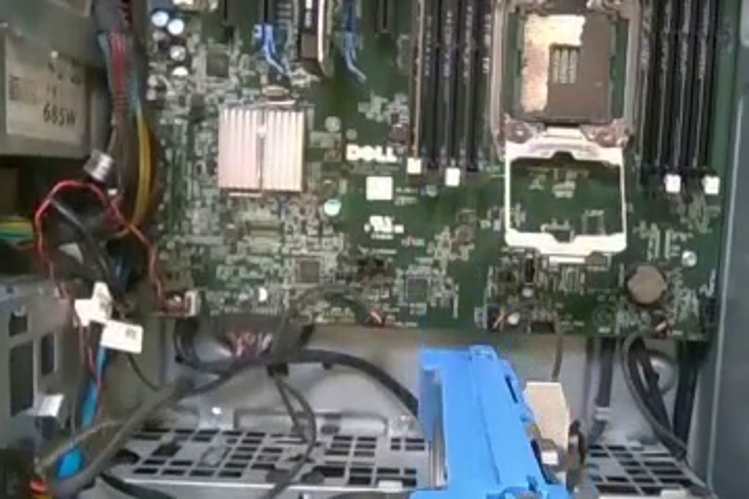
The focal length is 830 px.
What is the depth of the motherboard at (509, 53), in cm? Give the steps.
Actual size ≈ 31.3 cm
Edge pixels: (148, 39), (732, 62)
Apparent size = √((732 - 148)² + (62 - 39)²) = 584 px
Depth = focal length × actual size / apparent size = 830 × 31.3 / 584 = 44.5 cm
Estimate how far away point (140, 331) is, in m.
0.414
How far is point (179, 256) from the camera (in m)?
0.453
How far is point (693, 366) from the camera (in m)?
0.479
